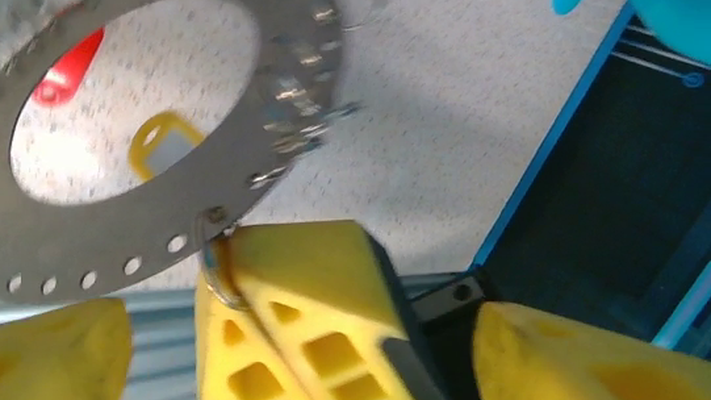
1. If the image were displayed upside down on a monitor, which of the red key seen at <68, 71> or the yellow key seen at <166, 144> would a viewer see further up the screen?
The yellow key
2. Which side of the yellow key seen at <166, 144> do I nudge, left or right, so it ends up farther from the middle of the image?
Right
3. Would the red key seen at <68, 71> be in the half of this photo touching the neighbouring image if the neighbour went on the right?
No
